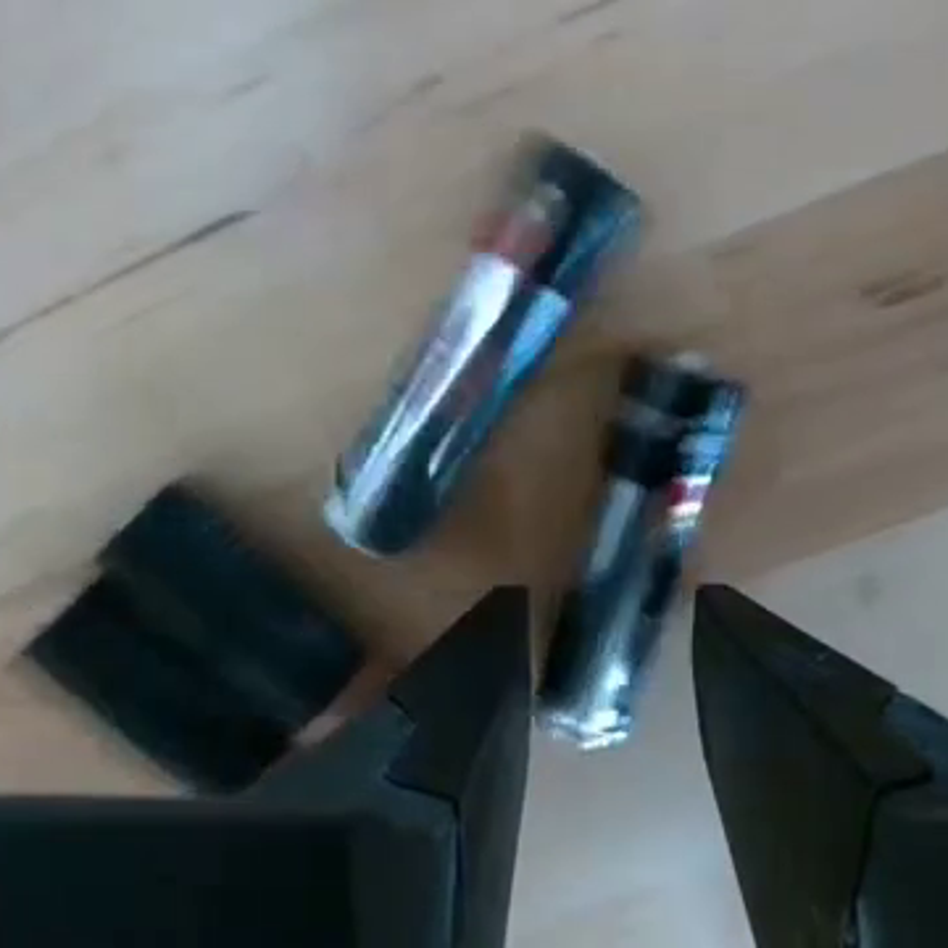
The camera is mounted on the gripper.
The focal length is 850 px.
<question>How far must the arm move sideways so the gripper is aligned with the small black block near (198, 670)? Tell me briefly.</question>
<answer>Should be 5 cm to the left.</answer>
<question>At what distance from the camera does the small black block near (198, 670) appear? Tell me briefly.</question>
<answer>The small black block near (198, 670) sits about 10 cm away.</answer>
